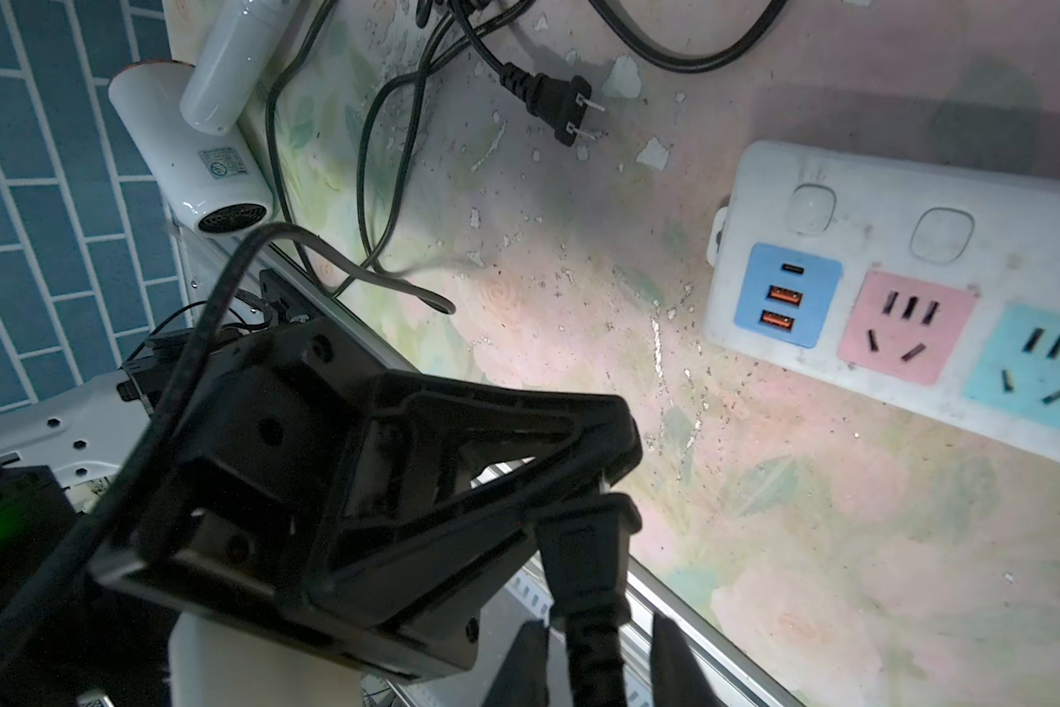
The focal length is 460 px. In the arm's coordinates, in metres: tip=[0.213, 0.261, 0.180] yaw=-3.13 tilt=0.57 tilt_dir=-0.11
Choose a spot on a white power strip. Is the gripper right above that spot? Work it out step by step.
White power strip: at (1020, 306)
Spot straight below the gripper: (587, 637)
Error right in the picture ≈ 0.078 m
Error up in the picture ≈ 0.047 m
Picture right, in the arm's axes = (cos(yaw), sin(yaw)) = (cos(-3.13), sin(-3.13)) = (-1.000, -0.012)
Picture up, in the arm's axes = (-sin(yaw), cos(yaw)) = (0.012, -1.000)
Move = error right × picture right + error up × picture up = 0.078 × (-1.000, -0.012) + 0.047 × (0.012, -1.000) = (-0.077, -0.048) m
Target = tip + move = (0.213, 0.261) + (-0.077, -0.048) = (0.136, 0.213) m
Distance to move = √((-0.077)² + (-0.048)²) = 0.091 m
Lined up (within 0.02 m)? 0.091 ≥ 0.02, so no
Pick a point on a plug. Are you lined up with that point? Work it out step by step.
Plug: at (556, 98)
Spot straight below the gripper: (587, 637)
Error right in the picture ≈ -0.116 m
Error up in the picture ≈ 0.115 m
Picture right, in the arm's axes = (cos(yaw), sin(yaw)) = (cos(-3.13), sin(-3.13)) = (-1.000, -0.012)
Picture up, in the arm's axes = (-sin(yaw), cos(yaw)) = (0.012, -1.000)
Move = error right × picture right + error up × picture up = -0.116 × (-1.000, -0.012) + 0.115 × (0.012, -1.000) = (0.117, -0.114) m
Target = tip + move = (0.213, 0.261) + (0.117, -0.114) = (0.330, 0.147) m
Distance to move = √(0.117² + (-0.114)²) = 0.163 m
Lined up (within 0.02 m)? 0.163 ≥ 0.02, so no
